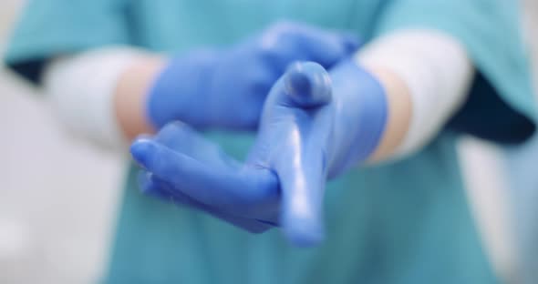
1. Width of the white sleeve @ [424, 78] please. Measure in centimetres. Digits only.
8.9
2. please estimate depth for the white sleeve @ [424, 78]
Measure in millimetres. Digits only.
722
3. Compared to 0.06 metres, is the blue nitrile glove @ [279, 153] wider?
Yes.
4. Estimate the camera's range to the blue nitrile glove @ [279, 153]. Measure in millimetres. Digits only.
536
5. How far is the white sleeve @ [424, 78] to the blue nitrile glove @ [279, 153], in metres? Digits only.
0.227
